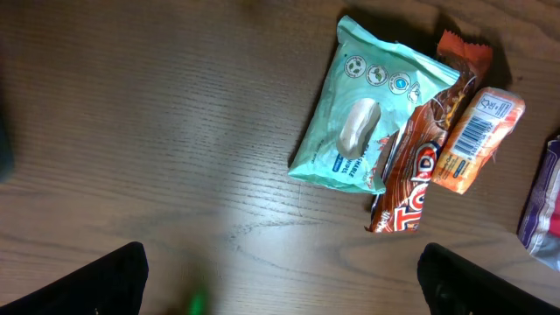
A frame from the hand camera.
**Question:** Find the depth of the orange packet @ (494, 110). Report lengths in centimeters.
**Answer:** 20 cm.

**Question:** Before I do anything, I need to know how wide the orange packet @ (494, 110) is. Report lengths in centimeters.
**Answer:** 3 cm.

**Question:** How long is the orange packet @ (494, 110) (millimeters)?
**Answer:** 78 mm.

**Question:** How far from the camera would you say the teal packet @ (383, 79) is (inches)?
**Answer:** 7 in.

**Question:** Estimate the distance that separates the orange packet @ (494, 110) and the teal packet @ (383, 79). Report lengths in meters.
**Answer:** 0.09 m.

